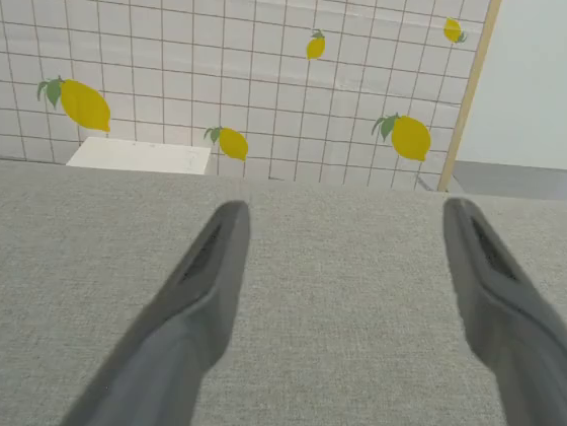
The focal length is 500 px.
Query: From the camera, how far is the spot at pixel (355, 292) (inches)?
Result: 12 in
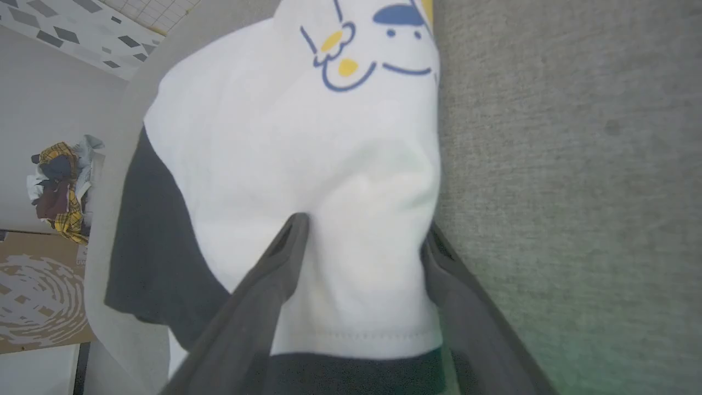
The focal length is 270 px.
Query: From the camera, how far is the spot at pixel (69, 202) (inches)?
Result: 45 in
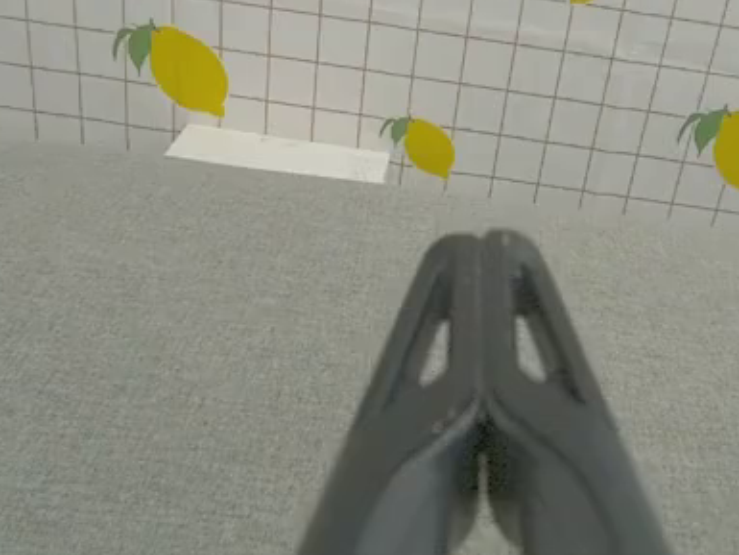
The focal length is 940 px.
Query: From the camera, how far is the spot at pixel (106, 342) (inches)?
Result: 14 in
